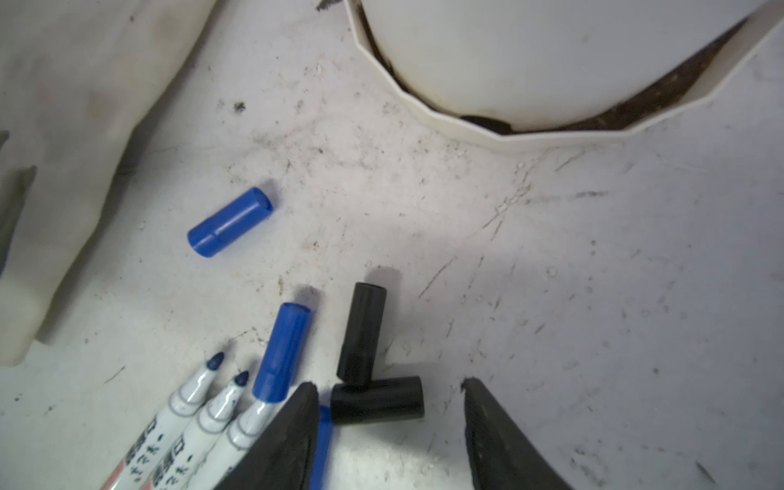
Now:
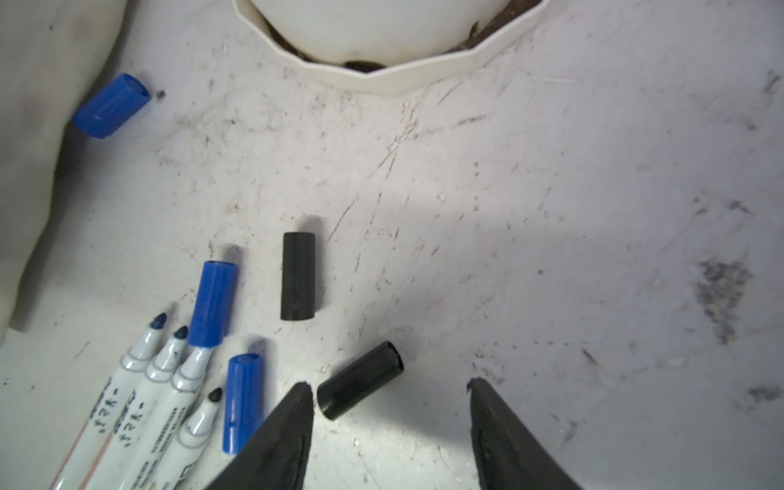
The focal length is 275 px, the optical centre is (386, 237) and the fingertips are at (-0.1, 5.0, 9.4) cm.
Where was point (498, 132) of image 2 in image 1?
[620, 212]
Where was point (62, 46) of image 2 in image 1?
[142, 42]
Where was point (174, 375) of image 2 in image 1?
[230, 428]
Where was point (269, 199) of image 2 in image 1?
[355, 242]
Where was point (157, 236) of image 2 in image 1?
[219, 262]
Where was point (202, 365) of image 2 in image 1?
[263, 420]
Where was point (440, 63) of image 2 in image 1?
[586, 136]
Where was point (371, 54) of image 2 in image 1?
[507, 115]
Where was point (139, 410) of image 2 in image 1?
[187, 463]
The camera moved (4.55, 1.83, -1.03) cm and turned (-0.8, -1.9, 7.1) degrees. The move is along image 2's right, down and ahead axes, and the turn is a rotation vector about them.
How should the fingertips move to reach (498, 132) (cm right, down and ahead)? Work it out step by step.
Same point in image 1: (620, 212)
Lens distortion: small
Corrected for the turn = (620, 212) rotated by (0.8, 1.9, -7.1) degrees = (631, 177)
Parallax in x = 631 - 498 = 133 px
Pixels from centre = 631 - 386 = 245 px
Depth = (focal length * move right - pixels from centre * move ahead) / parallax = (275 * 4.55 - 245 * (-1.03)) / 133 = (1251.25 - (-252.35)) / 133 = 1503.6 / 133 = 11.3 cm
Right of the camera: about 4.6 cm
Down from the camera: about -4.1 cm
From the fingertips = (right, down, depth) - fingertips = (4.6, -4.1, 11.3) - (-0.1, 5.0, 9.4) = (4.7, -9.1, 1.9) cm
Would closing now pinch that exact spot? no
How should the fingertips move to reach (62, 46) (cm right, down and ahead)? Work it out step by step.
Same point in image 1: (142, 42)
Lens distortion: small
Corrected for the turn = (142, 42) rotated by (0.8, 1.9, -7.1) degrees = (134, 73)
Parallax in x = 134 - 62 = 72 px
Pixels from centre = 134 - 386 = -252 px
Depth = (focal length * move right - pixels from centre * move ahead) / parallax = (275 * 4.55 - (-252) * (-1.03)) / 72 = (1251.25 - 259.56) / 72 = 991.69 / 72 = 13.8 cm
Right of the camera: about -16.4 cm
Down from the camera: about -9.0 cm
From the fingertips = (right, down, depth) - fingertips = (-16.4, -9.0, 13.8) - (-0.1, 5.0, 9.4) = (-16.3, -14.0, 4.4) cm
Would closing now pinch that exact spot? no
